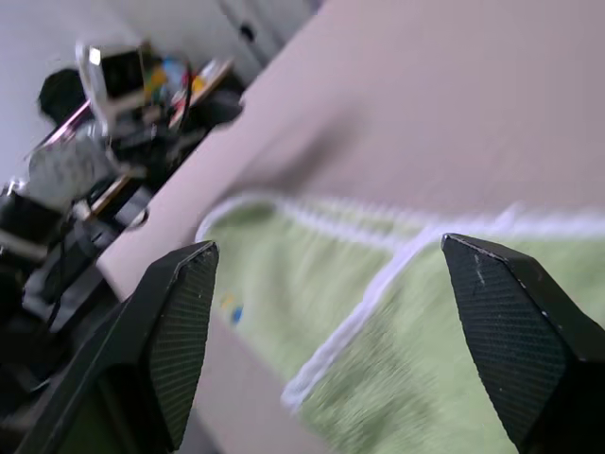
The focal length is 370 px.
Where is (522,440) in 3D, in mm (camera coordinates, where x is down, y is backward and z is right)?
(39, -69, 41)

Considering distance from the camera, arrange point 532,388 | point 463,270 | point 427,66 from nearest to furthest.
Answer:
1. point 532,388
2. point 463,270
3. point 427,66

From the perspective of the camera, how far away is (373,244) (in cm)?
23.5

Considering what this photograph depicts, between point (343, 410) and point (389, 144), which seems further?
point (389, 144)

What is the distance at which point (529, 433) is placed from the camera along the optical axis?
2.64 inches

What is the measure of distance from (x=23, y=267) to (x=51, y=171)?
99 mm

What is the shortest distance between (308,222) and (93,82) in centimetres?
21.2

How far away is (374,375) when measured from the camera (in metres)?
0.184

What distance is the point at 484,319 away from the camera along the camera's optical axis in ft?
0.268

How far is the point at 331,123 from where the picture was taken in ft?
1.278

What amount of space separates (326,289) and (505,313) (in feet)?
0.551

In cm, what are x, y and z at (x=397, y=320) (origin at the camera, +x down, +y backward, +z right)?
(4.7, -19.3, 4.9)

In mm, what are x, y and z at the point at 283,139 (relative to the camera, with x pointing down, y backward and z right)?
(-106, -443, -21)

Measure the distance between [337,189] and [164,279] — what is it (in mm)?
245

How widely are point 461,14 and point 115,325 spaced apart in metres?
0.423

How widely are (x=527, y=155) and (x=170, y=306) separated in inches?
8.48

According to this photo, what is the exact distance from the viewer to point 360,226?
25.3cm

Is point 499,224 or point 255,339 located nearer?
point 499,224

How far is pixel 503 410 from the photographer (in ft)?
0.245

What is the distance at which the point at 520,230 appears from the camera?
182mm

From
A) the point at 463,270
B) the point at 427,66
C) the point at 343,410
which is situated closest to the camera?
the point at 463,270

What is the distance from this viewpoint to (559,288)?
0.069 meters

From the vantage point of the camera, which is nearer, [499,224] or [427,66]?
[499,224]
